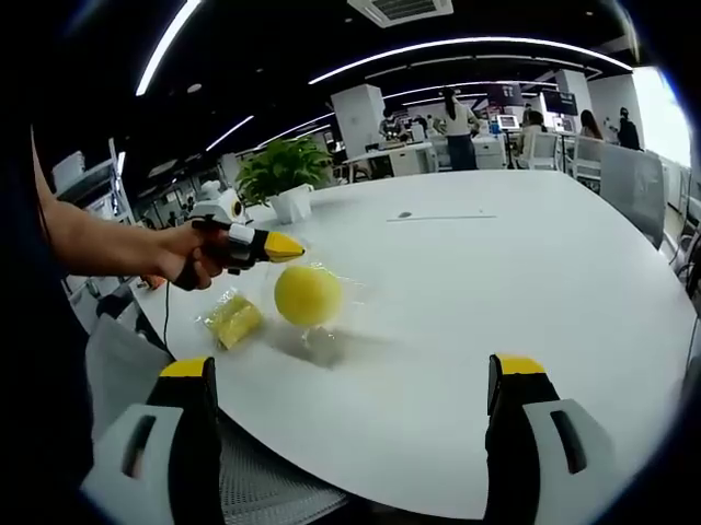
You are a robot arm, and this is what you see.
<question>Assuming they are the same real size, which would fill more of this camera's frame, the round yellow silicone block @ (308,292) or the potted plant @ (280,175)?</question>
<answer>the round yellow silicone block</answer>
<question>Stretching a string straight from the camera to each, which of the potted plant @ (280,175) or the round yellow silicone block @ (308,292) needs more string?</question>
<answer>the potted plant</answer>
